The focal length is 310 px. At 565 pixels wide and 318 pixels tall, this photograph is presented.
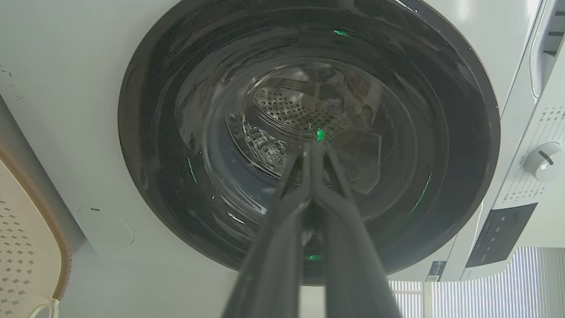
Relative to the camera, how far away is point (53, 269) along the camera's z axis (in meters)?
0.467

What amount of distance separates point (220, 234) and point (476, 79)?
429 millimetres

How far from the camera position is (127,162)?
0.458 m

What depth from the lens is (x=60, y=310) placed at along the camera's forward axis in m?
0.620

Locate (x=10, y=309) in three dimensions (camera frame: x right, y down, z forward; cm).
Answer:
(-36.8, 20.4, 45.7)

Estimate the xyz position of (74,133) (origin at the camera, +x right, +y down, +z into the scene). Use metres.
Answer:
(-0.316, -0.040, 0.500)

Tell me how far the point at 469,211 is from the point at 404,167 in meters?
0.112

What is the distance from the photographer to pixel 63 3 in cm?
38.0

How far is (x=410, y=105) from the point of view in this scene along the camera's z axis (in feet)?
1.194

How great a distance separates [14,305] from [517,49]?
0.735 meters

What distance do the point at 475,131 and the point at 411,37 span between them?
0.148 m

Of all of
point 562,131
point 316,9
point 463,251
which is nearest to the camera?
point 316,9

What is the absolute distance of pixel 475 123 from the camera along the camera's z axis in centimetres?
34.5

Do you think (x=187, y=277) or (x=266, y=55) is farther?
(x=187, y=277)

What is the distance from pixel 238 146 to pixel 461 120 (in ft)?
1.046

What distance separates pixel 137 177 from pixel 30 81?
0.206 meters

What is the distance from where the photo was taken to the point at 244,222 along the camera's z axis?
0.528 m

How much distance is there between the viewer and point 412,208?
44.4 cm

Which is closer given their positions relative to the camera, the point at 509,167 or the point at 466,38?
the point at 466,38

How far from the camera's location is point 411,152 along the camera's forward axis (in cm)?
41.4

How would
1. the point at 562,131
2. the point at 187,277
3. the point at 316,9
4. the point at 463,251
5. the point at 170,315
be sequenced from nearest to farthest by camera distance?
1. the point at 316,9
2. the point at 562,131
3. the point at 463,251
4. the point at 187,277
5. the point at 170,315

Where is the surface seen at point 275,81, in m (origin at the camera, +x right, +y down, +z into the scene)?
(-0.009, -0.103, 0.407)

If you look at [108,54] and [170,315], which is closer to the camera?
[108,54]
